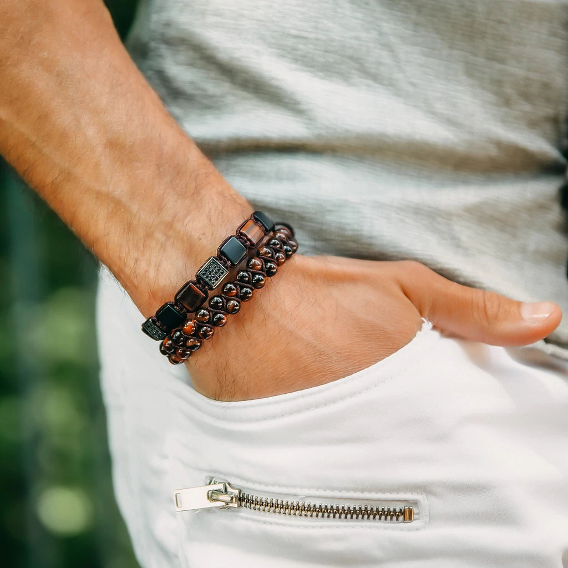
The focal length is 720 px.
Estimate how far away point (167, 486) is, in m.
0.31
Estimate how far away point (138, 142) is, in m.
0.29
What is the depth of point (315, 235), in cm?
31.7
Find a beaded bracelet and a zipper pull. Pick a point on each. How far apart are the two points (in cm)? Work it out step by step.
Beaded bracelet: at (230, 297), depth: about 28.5 cm
Zipper pull: at (207, 497), depth: about 29.2 cm
Gap across the image: about 8.2 cm
Depth gap = 29.2 - 28.5 = 0.7 cm
Straight-line distance = sqrt(gap across the image^2 + depth gap^2) = sqrt(8.2^2 + 0.7^2) = 8.2 cm
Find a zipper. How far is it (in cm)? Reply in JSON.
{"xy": [293, 506], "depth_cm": 28.6}
